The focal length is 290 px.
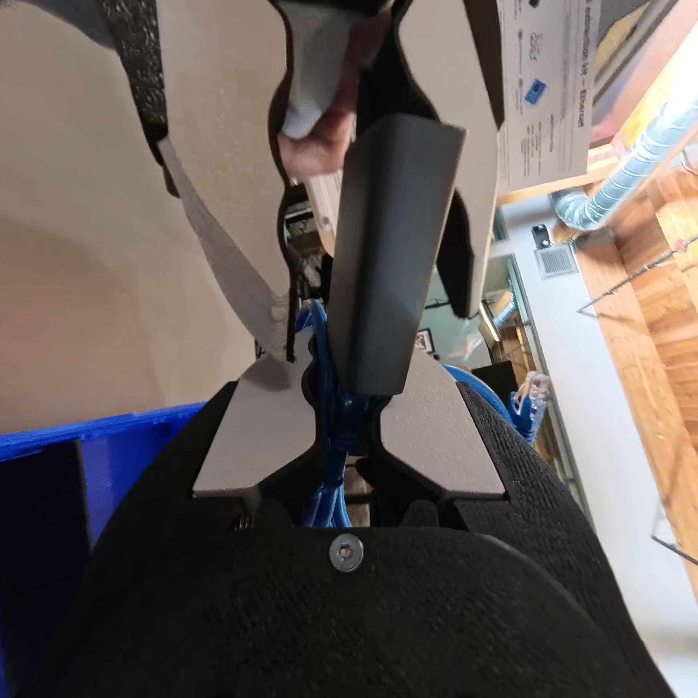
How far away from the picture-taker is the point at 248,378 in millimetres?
95

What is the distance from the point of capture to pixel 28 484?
0.172 m

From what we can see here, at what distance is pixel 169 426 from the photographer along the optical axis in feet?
1.015

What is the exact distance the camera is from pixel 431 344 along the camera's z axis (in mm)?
2723

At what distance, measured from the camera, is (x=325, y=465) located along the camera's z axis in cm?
9.8

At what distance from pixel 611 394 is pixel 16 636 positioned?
14.313 ft

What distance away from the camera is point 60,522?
0.161 m

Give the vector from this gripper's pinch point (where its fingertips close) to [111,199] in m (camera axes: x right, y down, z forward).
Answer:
(-0.238, -0.142, 0.149)

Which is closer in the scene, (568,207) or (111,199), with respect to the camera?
(111,199)

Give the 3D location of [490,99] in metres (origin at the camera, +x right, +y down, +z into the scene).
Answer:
(0.042, -0.074, 0.087)

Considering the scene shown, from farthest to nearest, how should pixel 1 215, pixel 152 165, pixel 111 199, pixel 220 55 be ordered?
pixel 152 165
pixel 111 199
pixel 1 215
pixel 220 55

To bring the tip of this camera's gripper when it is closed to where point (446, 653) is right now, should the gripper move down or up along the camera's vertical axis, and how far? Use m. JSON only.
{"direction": "down", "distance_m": 0.049}

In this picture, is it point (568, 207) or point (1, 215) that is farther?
point (568, 207)

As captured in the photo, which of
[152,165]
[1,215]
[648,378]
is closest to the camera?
[1,215]

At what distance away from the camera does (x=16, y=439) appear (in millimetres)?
120

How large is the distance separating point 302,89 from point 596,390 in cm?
426.7

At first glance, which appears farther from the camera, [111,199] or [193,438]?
[111,199]

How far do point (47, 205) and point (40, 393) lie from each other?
0.153 metres

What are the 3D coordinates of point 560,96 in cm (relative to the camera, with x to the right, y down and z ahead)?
(31.4, -37.4, 43.5)

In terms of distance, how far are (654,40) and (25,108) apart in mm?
3250

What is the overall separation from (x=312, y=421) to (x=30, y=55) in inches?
15.96

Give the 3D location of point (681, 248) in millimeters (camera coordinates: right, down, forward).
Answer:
(2300, -698, 2026)

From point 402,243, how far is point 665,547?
183.81 inches

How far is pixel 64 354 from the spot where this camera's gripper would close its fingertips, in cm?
23.9

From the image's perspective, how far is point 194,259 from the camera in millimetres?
397

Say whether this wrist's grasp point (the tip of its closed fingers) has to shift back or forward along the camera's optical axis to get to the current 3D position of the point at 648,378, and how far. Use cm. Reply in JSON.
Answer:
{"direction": "forward", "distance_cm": 296.4}

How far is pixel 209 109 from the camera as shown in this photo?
0.063m
